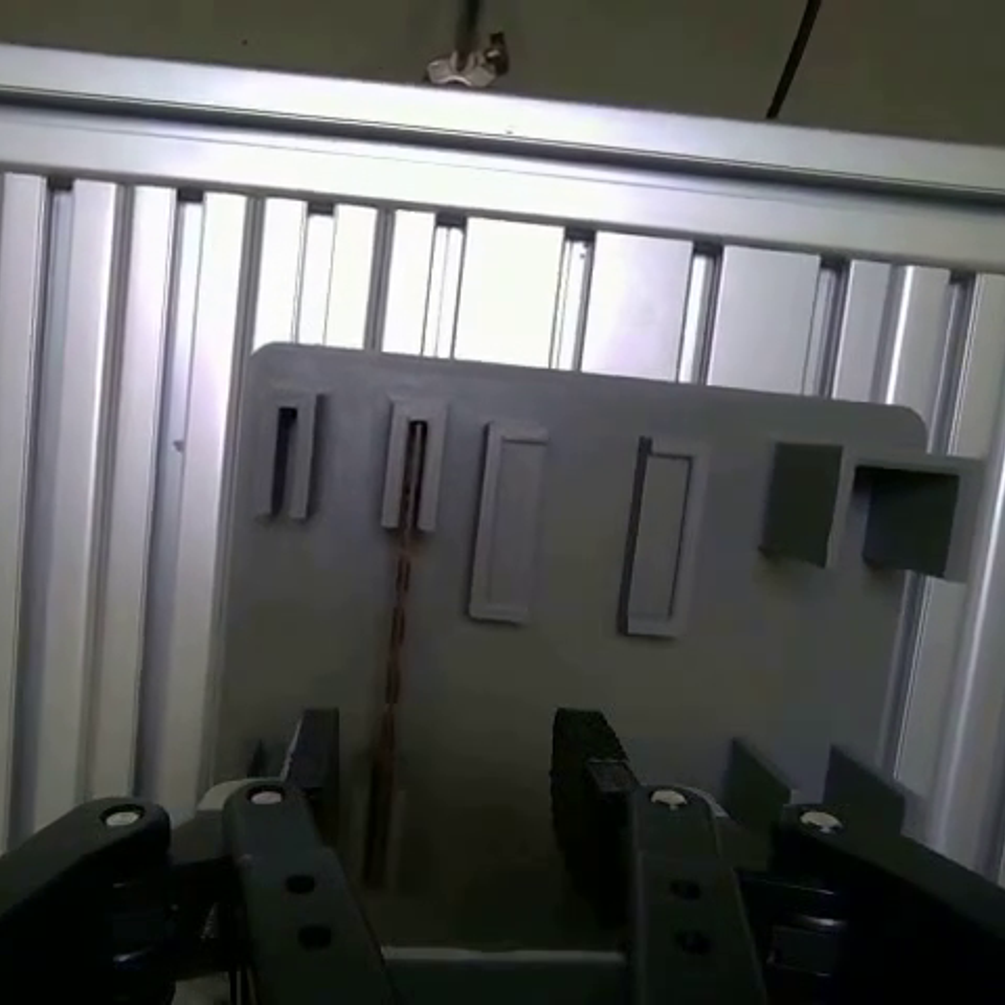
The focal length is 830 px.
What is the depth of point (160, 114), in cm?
24.8
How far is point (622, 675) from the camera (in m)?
0.253
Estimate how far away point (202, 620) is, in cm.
26.1
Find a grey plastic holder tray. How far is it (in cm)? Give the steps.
Location: (677, 560)
Edges: (225, 623), (889, 689)
Apparent span = sqrt((889 - 225)^2 + (689 - 623)^2) = 667 px
Real span: about 20.7 cm
Distance = focal length * real span / apparent span = 830 * 20.7 / 667 = 25.8 cm
